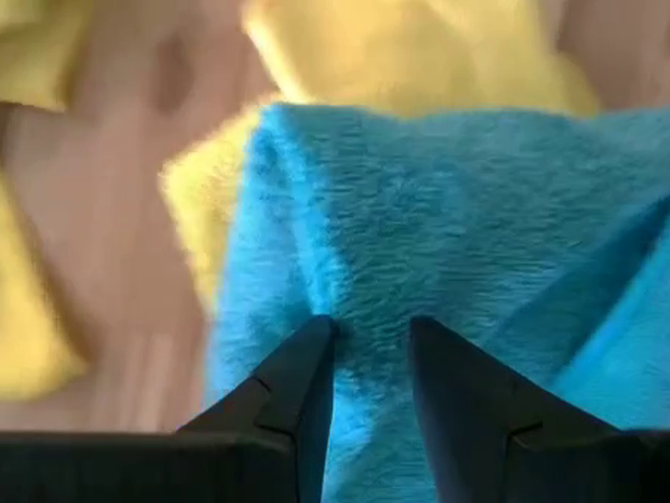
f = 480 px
How far is the teal towel at 367,284 to the point at 93,235? A rough figure will do. Answer: 6 in
How far does the teal towel at 367,284 lie from the point of view of this shot? A rough figure will do. Answer: 4 in
How far away does the point at 93,235 sit from the point where this was shot? A rough figure will do. Answer: 8 in
camera to the point at 157,92 distance pls
A rough figure will do. Answer: 8 in
Depth to the point at 229,21, please. A rough figure will do. Answer: 8 in
